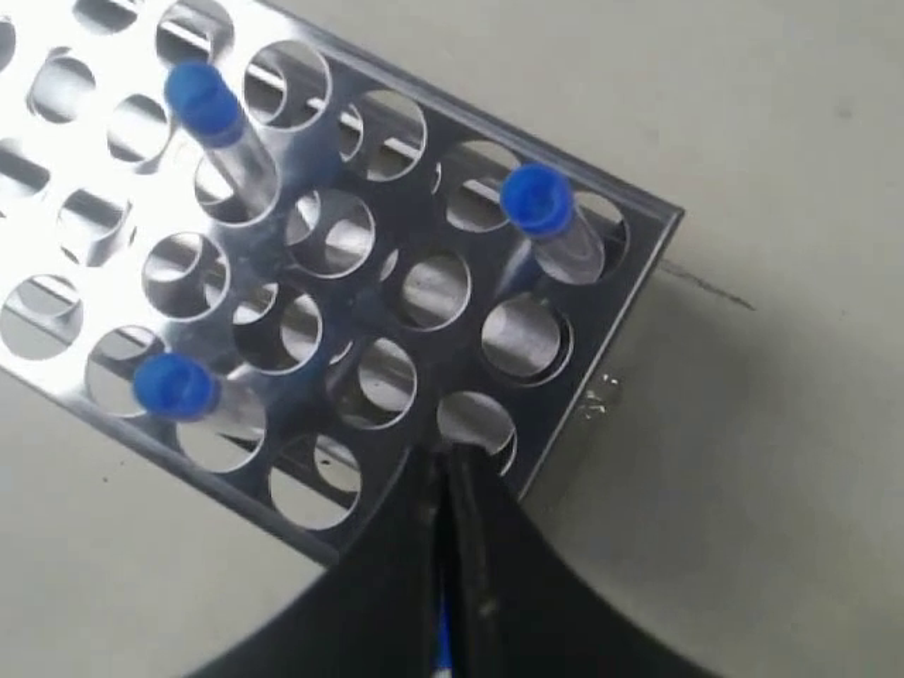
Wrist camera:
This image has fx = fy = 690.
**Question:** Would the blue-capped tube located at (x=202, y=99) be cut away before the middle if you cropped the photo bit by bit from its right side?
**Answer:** no

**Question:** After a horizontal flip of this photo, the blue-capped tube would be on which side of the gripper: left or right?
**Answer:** right

